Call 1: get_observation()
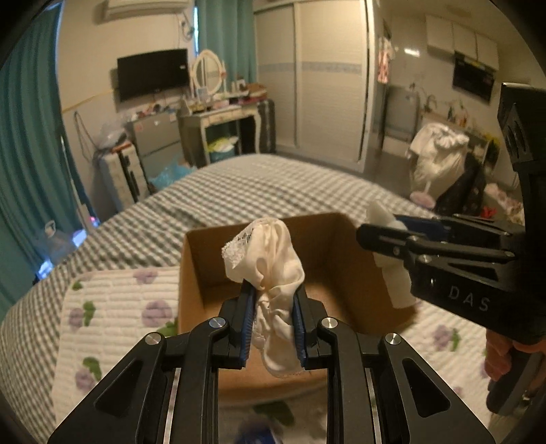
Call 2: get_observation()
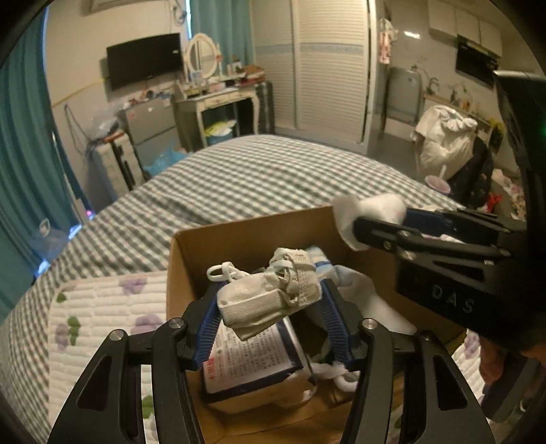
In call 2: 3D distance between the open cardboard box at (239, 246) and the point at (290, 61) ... 2.441 meters.
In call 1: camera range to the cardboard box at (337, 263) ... 0.305 meters.
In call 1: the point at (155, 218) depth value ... 0.411 meters.
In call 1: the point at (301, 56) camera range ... 1.710 meters.
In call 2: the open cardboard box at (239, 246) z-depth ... 0.202 meters.
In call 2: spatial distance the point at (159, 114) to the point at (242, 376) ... 1.754 meters.
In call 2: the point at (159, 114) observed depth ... 1.298 meters.
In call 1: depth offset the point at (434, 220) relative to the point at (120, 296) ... -0.132 meters.
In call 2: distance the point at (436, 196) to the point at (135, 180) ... 1.719 meters.
